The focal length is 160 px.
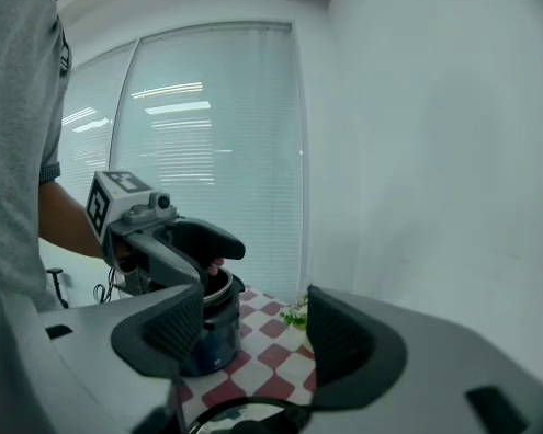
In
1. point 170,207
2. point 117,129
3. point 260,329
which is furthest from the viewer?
point 117,129

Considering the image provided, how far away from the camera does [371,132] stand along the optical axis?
642 mm

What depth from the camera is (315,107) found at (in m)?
0.739

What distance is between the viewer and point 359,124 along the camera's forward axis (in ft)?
2.335

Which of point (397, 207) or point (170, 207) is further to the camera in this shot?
point (397, 207)

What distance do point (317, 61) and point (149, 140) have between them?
1.038 metres

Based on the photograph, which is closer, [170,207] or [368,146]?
[170,207]

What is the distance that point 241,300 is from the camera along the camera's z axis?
0.600 metres

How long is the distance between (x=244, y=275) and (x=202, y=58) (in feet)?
4.090

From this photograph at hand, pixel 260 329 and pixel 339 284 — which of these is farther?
pixel 339 284

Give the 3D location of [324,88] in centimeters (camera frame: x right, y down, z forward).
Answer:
(29.9, -68.1, 73.7)

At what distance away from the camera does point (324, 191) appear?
0.773m

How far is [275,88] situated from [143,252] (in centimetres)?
94.9

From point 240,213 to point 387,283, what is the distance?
2.294 feet

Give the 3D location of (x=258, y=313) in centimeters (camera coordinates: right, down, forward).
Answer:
(-4.0, 34.0, 53.7)

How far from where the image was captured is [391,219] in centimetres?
58.1

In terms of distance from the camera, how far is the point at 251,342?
40.4cm

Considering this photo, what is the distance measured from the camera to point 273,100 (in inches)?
29.11

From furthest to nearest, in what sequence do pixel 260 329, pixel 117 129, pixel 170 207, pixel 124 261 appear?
pixel 117 129 → pixel 260 329 → pixel 170 207 → pixel 124 261

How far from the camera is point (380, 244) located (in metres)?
0.643

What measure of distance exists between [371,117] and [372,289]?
0.762m

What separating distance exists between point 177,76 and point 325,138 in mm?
897

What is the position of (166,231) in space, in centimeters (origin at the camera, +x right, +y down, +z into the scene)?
(-13.0, 2.0, 18.1)
